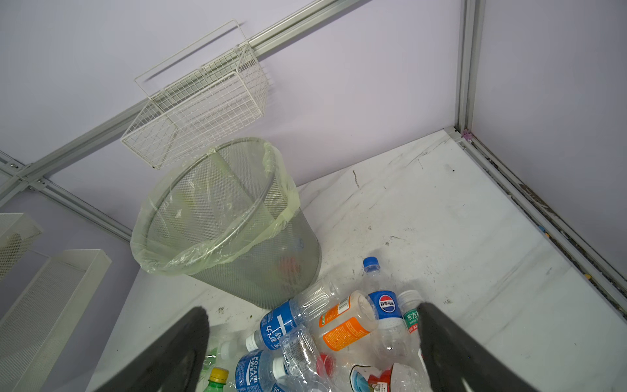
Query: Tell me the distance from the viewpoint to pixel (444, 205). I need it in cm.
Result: approx. 49.2 cm
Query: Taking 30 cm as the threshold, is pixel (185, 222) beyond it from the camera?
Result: yes
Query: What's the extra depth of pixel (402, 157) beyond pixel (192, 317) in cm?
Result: approx. 53.9 cm
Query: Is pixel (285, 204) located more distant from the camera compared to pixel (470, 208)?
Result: no
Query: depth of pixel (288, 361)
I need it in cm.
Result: approx. 38.1 cm
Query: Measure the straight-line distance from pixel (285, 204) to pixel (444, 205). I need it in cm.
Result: approx. 36.8 cm
